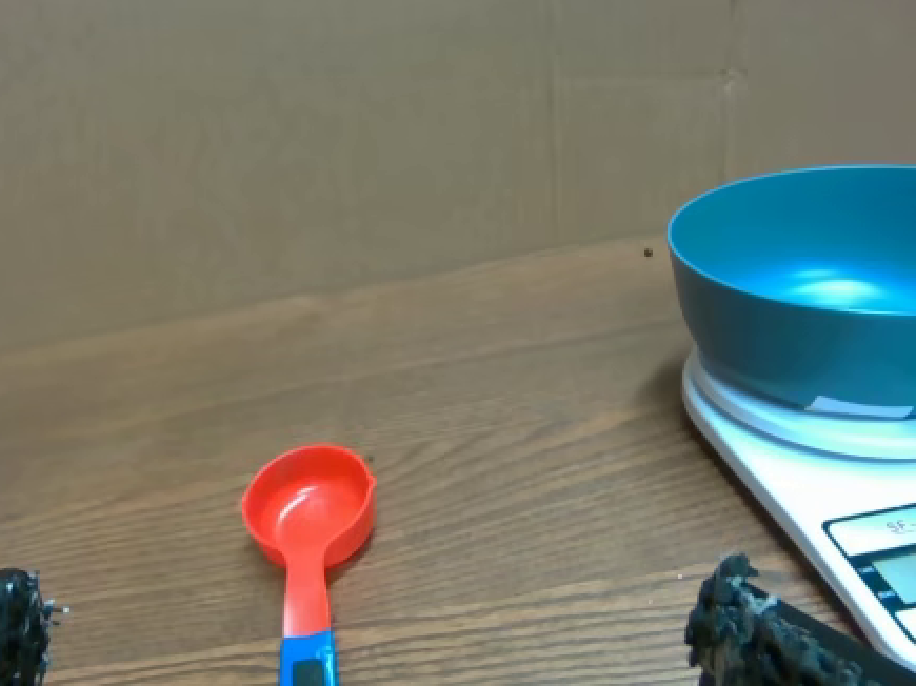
State the distance between the gripper fingertips and the white scale at <908, 499>.
A: 122.0 centimeters
B: 58.4 centimeters
C: 13.4 centimeters
D: 27.9 centimeters
D
Would the gripper have to move left or right to meet the scoop at <308, 493>?
A: right
B: left
B
What's the camera's distance to the scoop at <308, 493>?
A: 21.4 centimeters
B: 98.0 centimeters
C: 35.5 centimeters
D: 59.0 centimeters
C
